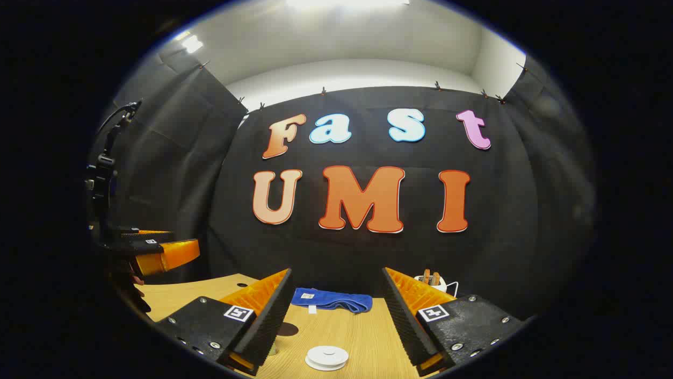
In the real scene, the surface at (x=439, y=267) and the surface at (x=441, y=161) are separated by 56.0 cm, point to point.
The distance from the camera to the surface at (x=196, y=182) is 86.2 cm.
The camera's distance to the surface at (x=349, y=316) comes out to 49.0 cm.
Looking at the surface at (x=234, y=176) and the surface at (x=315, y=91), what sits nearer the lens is the surface at (x=234, y=176).
